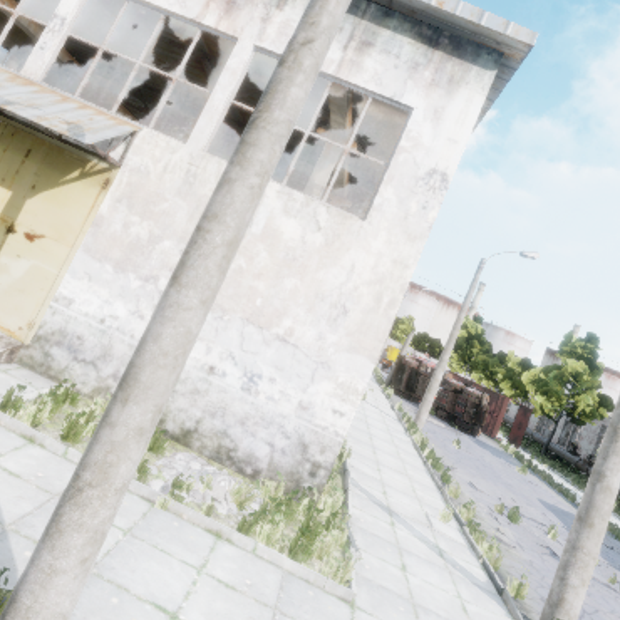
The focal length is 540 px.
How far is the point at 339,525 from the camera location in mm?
9544

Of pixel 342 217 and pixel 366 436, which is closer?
pixel 342 217

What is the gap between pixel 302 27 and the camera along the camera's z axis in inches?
171

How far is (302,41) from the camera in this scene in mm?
4328

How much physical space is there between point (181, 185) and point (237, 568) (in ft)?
22.9

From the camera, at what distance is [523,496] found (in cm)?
2249

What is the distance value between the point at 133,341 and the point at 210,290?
7080mm

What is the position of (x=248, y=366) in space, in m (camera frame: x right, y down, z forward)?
(-1.18, 1.00, 10.79)

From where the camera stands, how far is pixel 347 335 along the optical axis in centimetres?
1069

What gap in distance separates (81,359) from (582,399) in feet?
125

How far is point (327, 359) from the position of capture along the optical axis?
10706 millimetres

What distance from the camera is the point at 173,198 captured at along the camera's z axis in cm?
1091

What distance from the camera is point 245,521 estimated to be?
8.41 meters

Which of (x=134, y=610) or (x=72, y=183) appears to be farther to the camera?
(x=72, y=183)

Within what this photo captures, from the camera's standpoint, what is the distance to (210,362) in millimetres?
10833

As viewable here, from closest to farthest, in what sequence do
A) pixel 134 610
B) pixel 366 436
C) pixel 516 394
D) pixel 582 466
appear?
pixel 134 610 → pixel 366 436 → pixel 582 466 → pixel 516 394

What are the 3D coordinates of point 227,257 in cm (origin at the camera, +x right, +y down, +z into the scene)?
(-68, -46, 441)

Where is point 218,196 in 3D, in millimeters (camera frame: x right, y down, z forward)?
(-753, -953, 4346)

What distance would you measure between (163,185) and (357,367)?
17.8 feet

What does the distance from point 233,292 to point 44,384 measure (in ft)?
12.9

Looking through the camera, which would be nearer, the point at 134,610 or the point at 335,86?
the point at 134,610

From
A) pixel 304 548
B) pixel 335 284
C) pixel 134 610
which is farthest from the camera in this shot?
pixel 335 284

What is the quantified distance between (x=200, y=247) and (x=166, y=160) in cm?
743
